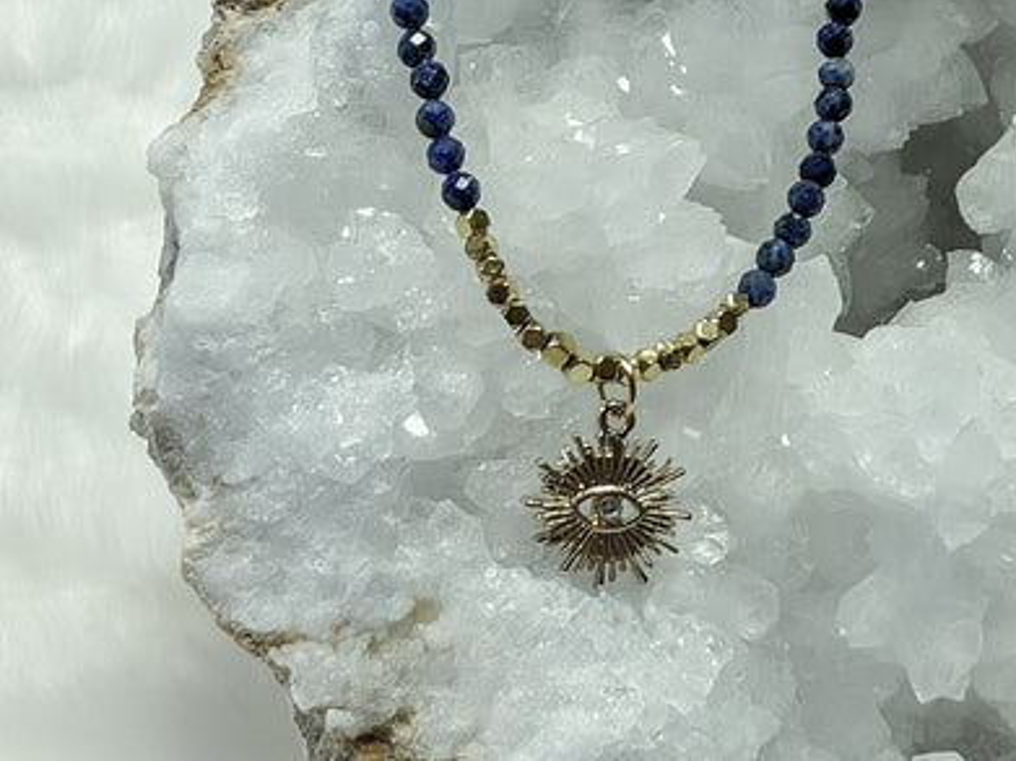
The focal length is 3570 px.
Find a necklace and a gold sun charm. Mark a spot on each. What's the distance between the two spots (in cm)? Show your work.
Necklace: at (611, 466), depth ≈ 37.4 cm
Gold sun charm: at (609, 507), depth ≈ 36.7 cm
Offset in the image plane ≈ 0.4 cm
Depth offset = 37.4 - 36.7 = 0.7 cm
Total distance = √(offset in the image plane² + depth offset²) = √(0.4² + 0.7²) = 0.8 cm
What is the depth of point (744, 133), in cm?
39.7
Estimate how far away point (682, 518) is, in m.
0.375
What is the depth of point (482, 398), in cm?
37.7
